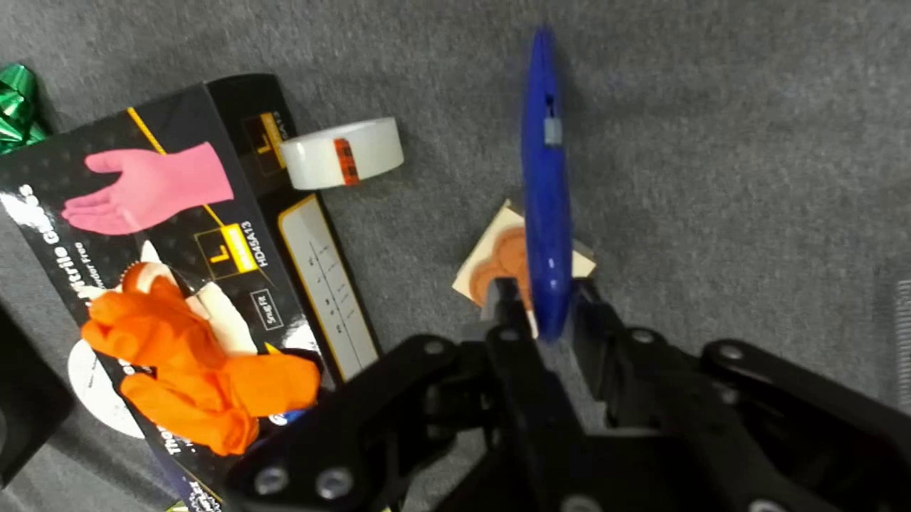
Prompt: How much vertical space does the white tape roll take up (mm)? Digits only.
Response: 46

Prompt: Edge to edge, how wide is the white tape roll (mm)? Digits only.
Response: 26

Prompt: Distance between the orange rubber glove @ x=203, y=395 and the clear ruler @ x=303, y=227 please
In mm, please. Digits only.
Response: 94

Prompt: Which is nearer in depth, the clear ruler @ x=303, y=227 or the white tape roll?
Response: white tape roll

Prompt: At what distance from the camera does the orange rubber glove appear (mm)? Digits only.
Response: 252

